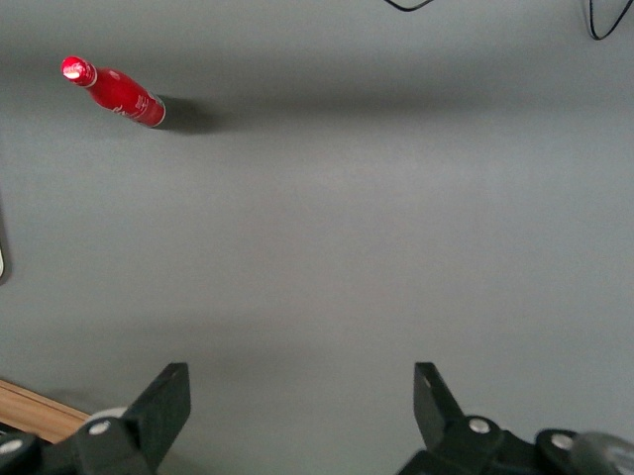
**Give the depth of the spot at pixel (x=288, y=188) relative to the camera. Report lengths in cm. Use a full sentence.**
The depth at the spot at pixel (x=288, y=188) is 59.4 cm.

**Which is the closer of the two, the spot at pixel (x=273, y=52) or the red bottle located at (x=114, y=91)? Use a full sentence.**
When the spot at pixel (x=273, y=52) and the red bottle located at (x=114, y=91) are compared by distance to the camera, the closer is the red bottle located at (x=114, y=91).

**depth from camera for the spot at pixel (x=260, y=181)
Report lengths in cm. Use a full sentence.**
The distance from the camera to the spot at pixel (x=260, y=181) is 59.1 cm.

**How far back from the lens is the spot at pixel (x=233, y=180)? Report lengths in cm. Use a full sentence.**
The estimated depth of the spot at pixel (x=233, y=180) from the camera is 58.8 cm.

